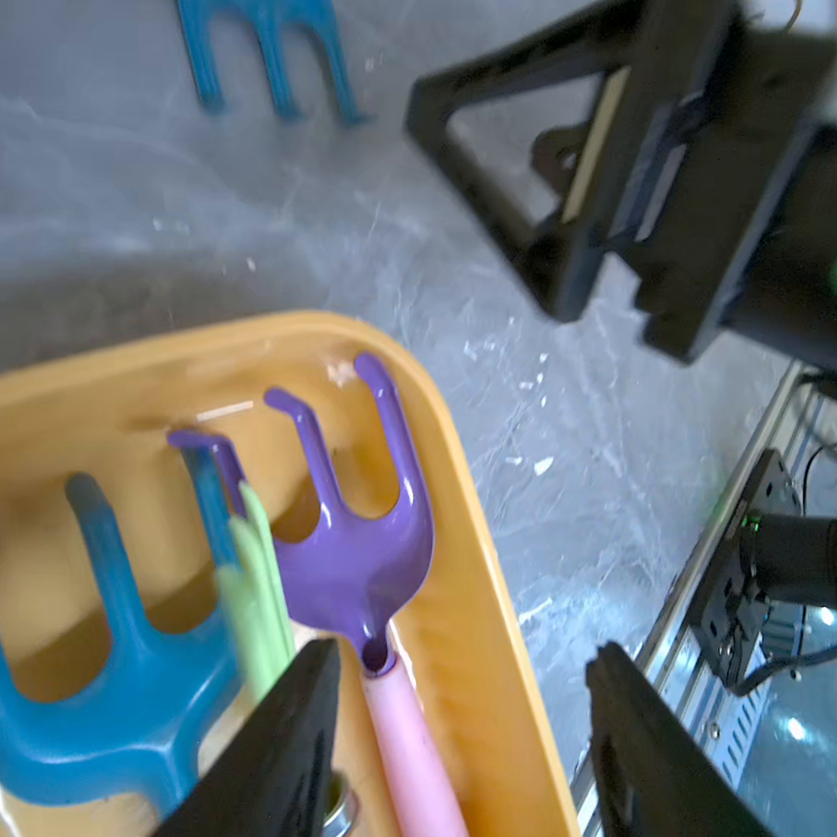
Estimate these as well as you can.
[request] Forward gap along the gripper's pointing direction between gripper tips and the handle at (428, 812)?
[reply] about 4.1 centimeters
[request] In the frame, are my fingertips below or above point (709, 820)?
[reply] above
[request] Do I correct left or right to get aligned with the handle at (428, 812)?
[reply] left
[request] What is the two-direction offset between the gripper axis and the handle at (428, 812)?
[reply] left by 1.0 centimeters, then down by 13.8 centimeters
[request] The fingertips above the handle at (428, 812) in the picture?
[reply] yes
